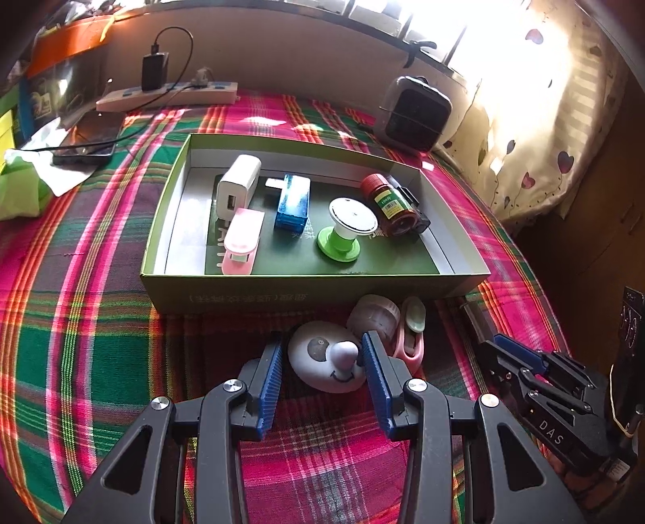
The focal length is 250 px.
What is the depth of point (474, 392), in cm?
14.5
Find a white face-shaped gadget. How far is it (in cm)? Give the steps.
Pixel: (323, 357)
Endpoints: (290, 364), (358, 351)
Apparent size = √((358 − 290)² + (364 − 351)²) = 69 px
Physical size ≈ 3.4 cm
Distance = focal length × physical size ÷ apparent size = 250 × 3.4 ÷ 69 = 12.3 cm
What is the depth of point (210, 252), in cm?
14.5
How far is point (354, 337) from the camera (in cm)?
12.9
